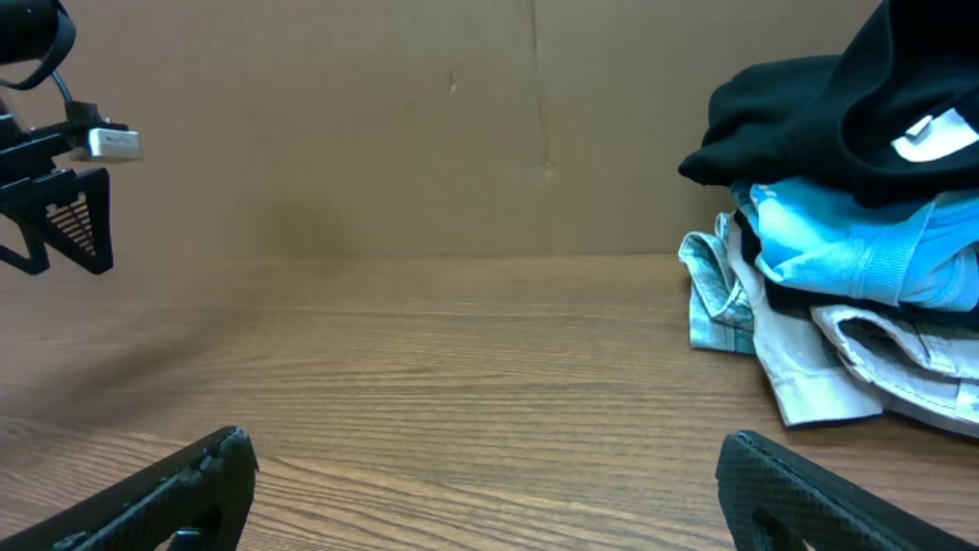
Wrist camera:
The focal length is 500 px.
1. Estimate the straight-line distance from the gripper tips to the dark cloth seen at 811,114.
Approx. 31.3 cm.
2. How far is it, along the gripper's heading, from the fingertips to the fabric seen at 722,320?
Approx. 27.1 cm.
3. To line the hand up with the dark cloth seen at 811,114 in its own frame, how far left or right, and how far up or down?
Right by 19.6 cm, up by 3.5 cm.
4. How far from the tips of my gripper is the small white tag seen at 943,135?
Approx. 32.6 cm.
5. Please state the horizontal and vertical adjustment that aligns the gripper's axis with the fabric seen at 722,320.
Right by 18.7 cm, down by 12.6 cm.
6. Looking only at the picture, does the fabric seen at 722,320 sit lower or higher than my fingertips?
Higher.
